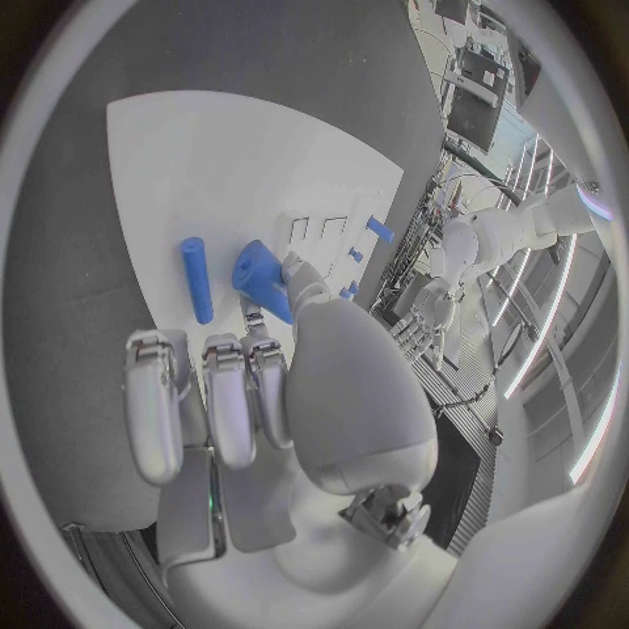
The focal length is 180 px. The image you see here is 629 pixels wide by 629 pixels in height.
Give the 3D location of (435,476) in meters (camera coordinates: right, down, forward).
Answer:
(0.863, 0.889, 0.825)

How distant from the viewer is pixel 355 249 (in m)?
0.280

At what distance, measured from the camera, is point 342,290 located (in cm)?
32.6

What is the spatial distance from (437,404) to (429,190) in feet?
3.396

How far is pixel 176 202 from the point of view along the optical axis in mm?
75

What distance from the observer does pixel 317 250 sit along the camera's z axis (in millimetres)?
200

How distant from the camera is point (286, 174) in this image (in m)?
0.119

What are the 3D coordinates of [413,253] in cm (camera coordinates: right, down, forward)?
(45.2, -20.9, 67.3)

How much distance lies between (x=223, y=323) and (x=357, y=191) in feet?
0.644

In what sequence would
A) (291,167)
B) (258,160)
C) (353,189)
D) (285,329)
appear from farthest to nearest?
(285,329), (353,189), (291,167), (258,160)

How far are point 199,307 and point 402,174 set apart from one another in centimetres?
38.5

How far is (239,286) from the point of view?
0.395ft

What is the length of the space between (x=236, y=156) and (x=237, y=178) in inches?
0.47

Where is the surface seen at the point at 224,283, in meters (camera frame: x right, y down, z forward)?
(-0.067, -0.019, 0.131)

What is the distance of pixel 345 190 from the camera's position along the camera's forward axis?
18.0cm

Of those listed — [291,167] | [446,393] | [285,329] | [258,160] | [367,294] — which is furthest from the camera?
[446,393]

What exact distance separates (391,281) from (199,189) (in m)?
0.826

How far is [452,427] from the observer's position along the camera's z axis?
924mm

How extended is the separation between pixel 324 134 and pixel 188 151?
108mm

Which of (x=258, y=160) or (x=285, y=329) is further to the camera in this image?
(x=285, y=329)

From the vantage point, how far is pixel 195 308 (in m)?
0.110

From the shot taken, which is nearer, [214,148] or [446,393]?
[214,148]

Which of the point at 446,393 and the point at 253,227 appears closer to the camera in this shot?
the point at 253,227
